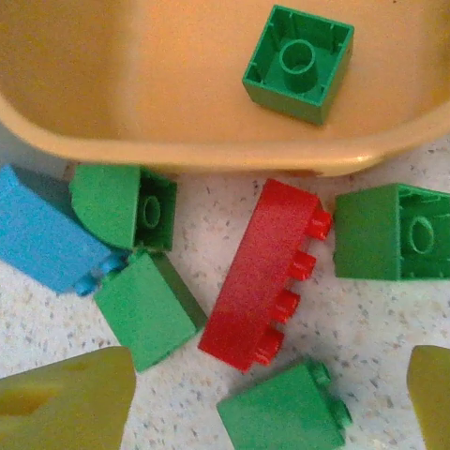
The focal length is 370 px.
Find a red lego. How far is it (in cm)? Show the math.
Location: (256, 299)
Endpoints: (230, 365), (303, 191)
Size in pixels = sqrt((303 - 230)^2 + (365 - 191)^2) = 189 px
Physical size ≈ 6.6 cm
Depth = focal length * physical size / size in pixels = 370 * 6.6 / 189 = 12.9 cm
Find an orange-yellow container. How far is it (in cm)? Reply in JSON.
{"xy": [96, 80], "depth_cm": 15.7}
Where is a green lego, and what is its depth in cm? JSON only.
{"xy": [295, 70], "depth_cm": 13.3}
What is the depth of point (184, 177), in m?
0.166
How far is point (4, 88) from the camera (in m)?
0.112
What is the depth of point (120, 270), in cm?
15.9
